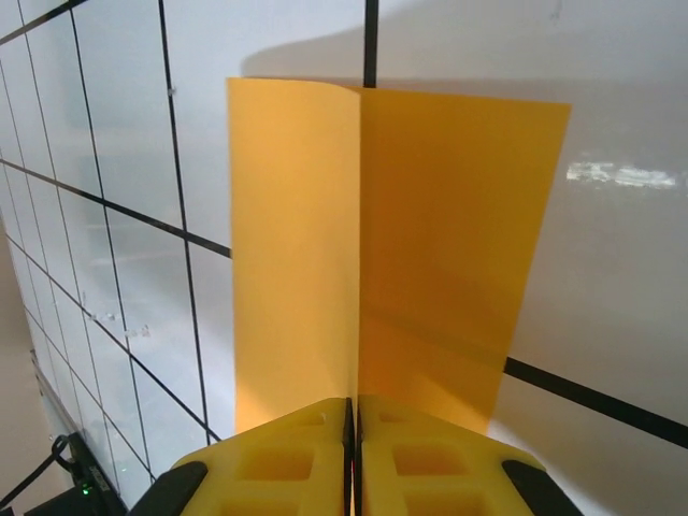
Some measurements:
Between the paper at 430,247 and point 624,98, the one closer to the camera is point 624,98.
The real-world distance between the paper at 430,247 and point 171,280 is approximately 0.147 m.
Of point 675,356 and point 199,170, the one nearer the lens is point 675,356.
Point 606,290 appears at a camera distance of 0.072 m.
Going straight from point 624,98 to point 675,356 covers 0.041 m.
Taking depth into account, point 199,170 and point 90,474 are 0.443 m apart.
